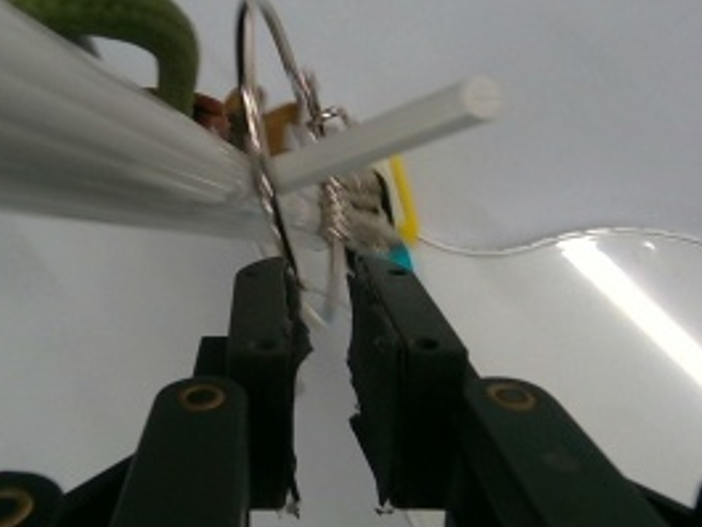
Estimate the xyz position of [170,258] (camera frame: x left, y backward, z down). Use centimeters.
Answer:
(8.6, -26.6, -0.3)

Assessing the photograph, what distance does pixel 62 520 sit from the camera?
5.2 cm

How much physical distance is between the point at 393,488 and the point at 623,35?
22.0cm

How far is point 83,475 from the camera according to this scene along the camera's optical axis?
0.901 ft

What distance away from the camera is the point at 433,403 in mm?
79

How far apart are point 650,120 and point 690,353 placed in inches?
3.53

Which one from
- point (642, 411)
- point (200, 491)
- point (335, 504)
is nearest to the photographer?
point (200, 491)

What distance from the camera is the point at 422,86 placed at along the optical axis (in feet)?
0.819

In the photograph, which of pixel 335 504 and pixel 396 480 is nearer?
pixel 396 480

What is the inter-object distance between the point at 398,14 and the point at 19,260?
0.218 metres

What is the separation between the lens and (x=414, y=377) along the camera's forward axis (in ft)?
0.256

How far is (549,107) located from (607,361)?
0.336ft

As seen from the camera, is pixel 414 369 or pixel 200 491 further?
pixel 414 369

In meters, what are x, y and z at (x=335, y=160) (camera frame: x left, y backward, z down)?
(0.003, -0.086, -0.015)

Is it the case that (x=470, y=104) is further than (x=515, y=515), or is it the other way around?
(x=470, y=104)

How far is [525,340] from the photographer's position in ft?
0.780

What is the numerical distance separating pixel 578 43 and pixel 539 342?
11.9 centimetres

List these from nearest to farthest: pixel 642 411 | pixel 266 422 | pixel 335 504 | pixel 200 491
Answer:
pixel 200 491, pixel 266 422, pixel 642 411, pixel 335 504

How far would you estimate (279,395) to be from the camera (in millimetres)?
78

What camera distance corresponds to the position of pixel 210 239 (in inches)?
10.34

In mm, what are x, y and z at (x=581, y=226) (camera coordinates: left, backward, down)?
(-90, -242, -15)

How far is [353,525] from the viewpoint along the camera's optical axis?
25.7 centimetres

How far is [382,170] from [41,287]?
0.180 metres
